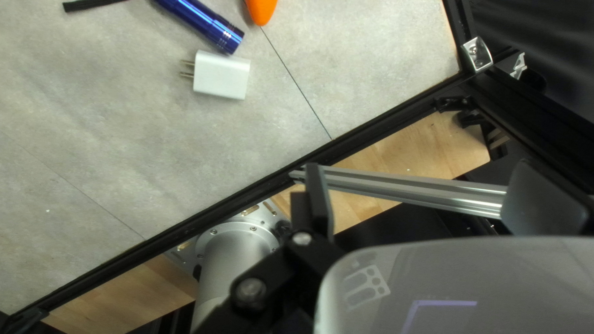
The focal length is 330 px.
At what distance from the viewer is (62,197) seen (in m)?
0.424

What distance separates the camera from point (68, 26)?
0.313 meters

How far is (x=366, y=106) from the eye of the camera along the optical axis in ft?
1.257

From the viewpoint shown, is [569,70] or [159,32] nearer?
[159,32]

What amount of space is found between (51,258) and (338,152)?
0.441 metres

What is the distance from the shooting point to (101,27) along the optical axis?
31.6 cm

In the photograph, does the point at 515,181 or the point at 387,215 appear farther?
the point at 387,215

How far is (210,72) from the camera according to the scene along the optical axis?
12.70 inches

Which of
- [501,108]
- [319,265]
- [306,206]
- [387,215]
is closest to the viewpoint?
[319,265]

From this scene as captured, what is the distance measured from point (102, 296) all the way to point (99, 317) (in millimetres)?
64

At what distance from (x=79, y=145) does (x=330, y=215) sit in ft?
1.241

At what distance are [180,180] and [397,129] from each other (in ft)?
0.891

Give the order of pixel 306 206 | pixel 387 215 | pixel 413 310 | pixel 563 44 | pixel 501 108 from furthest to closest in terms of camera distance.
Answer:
pixel 387 215 → pixel 563 44 → pixel 501 108 → pixel 306 206 → pixel 413 310

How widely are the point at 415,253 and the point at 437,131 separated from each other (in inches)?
14.54

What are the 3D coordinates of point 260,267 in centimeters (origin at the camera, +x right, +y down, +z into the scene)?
(-1.1, 3.0, 10.2)

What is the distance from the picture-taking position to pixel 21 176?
0.402 meters

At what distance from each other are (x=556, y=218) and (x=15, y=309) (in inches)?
28.46

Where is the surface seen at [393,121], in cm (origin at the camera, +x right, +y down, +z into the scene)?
(11.2, -5.5, 38.0)

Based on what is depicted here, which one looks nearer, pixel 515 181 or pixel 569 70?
pixel 515 181

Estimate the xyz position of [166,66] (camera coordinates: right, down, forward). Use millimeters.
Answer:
(-131, -105, 341)

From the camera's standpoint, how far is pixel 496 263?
76 mm

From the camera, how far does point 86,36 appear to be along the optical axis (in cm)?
32.0

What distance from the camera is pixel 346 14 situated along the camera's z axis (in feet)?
1.067
